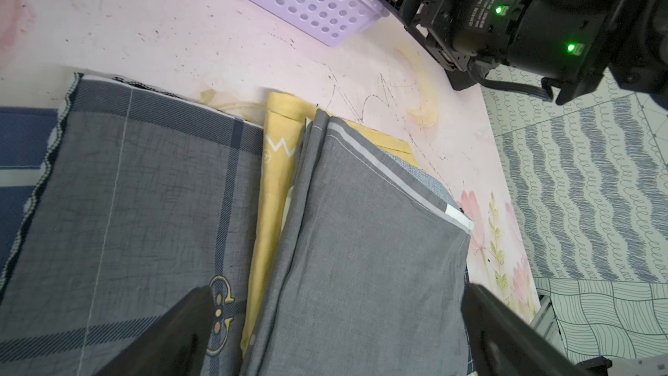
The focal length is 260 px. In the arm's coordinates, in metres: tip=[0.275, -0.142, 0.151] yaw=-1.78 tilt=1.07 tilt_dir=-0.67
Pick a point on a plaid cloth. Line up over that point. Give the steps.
Plaid cloth: pixel (128, 207)
Where the gripper would land: (228, 293)
Gap right in the picture ≈ -0.067 m
Gap up in the picture ≈ 0.042 m
Picture right, in the arm's axes = (cos(yaw), sin(yaw)) = (cos(-1.78), sin(-1.78)) = (-0.208, -0.978)
Picture up, in the arm's axes = (-sin(yaw), cos(yaw)) = (0.978, -0.208)
Move = gap right · picture right + gap up · picture up = -0.067 · (-0.208, -0.978) + 0.042 · (0.978, -0.208) = (0.055, 0.057) m
Target = tip + move = (0.275, -0.142) + (0.055, 0.057) = (0.330, -0.085) m
Distance to move = √(0.055² + 0.057²) = 0.079 m
Lined up to begin with (within 0.02 m)? 0.079 ≥ 0.02, so no
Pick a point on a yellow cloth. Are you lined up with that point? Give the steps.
Yellow cloth: pixel (275, 167)
Where the gripper would land: (228, 293)
Gap right in the picture ≈ 0.017 m
Gap up in the picture ≈ 0.084 m
Picture right, in the arm's axes = (cos(yaw), sin(yaw)) = (cos(-1.78), sin(-1.78)) = (-0.208, -0.978)
Picture up, in the arm's axes = (-sin(yaw), cos(yaw)) = (0.978, -0.208)
Move = gap right · picture right + gap up · picture up = 0.017 · (-0.208, -0.978) + 0.084 · (0.978, -0.208) = (0.079, -0.034) m
Target = tip + move = (0.275, -0.142) + (0.079, -0.034) = (0.354, -0.176) m
Distance to move = √(0.079² + (-0.034)²) = 0.086 m
Lined up (within 0.02 m)? 0.086 ≥ 0.02, so no
